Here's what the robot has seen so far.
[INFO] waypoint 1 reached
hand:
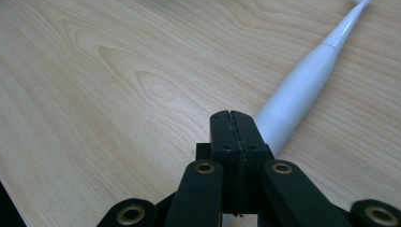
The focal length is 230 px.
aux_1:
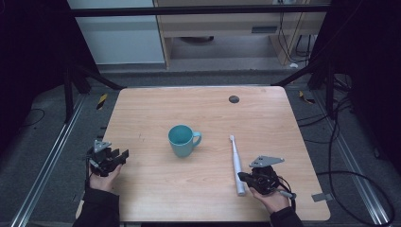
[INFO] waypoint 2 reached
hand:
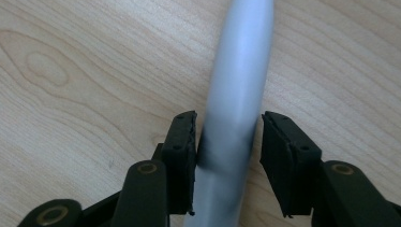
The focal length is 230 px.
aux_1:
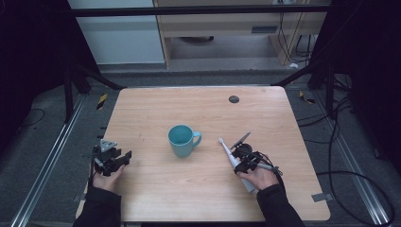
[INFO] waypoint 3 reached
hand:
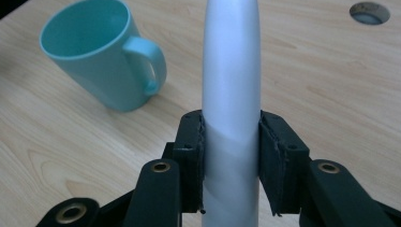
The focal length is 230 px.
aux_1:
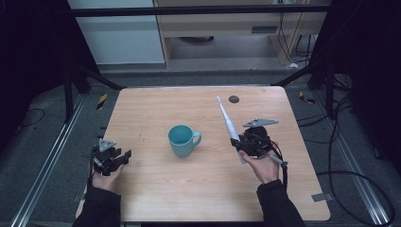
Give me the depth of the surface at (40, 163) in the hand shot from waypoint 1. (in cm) 18 centimetres
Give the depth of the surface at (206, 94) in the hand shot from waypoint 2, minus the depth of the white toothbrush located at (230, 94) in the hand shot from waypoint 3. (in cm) 3 centimetres
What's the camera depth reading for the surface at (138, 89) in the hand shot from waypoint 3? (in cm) 26 centimetres
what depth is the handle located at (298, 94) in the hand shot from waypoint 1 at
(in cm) 15 centimetres
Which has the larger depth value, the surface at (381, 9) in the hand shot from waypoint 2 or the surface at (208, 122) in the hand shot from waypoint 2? the surface at (381, 9) in the hand shot from waypoint 2
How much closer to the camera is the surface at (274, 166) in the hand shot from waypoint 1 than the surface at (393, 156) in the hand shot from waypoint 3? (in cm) 14 centimetres
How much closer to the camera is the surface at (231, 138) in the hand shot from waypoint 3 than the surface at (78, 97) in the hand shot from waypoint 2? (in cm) 4 centimetres
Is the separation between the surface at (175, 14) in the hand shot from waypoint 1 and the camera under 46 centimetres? yep
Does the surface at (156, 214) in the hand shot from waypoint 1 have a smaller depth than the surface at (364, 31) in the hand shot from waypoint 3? yep
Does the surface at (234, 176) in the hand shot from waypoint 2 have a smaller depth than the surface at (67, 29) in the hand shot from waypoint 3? yep
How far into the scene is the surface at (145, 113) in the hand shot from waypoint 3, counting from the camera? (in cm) 28 centimetres
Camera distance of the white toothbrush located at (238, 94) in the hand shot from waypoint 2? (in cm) 9 centimetres
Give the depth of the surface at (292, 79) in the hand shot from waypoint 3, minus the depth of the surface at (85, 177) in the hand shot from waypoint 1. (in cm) 10 centimetres
